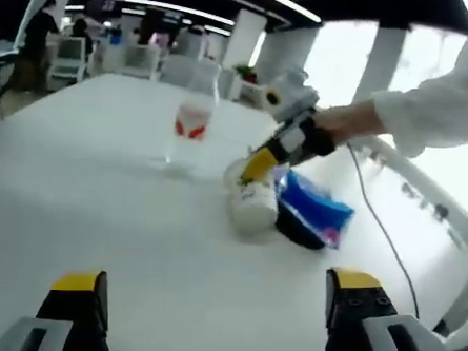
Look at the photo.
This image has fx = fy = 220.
<question>Suppose this picture is shown in a mirrored, selfie-style preview. Does the bottle @ (x=199, y=103) appear on the left or right side of the blue plastic packet @ (x=325, y=216)?</question>
<answer>right</answer>
<question>With the origin at the bottle @ (x=199, y=103) and x increasing to the left in the image, is the blue plastic packet @ (x=325, y=216)'s x coordinate positive or negative?</question>
<answer>negative</answer>
<question>In a NumPy image array indexed as img[row, col] with row 0 at the top, is the row index of the blue plastic packet @ (x=325, y=216) smaller than that of the bottle @ (x=199, y=103)?</question>
<answer>no</answer>
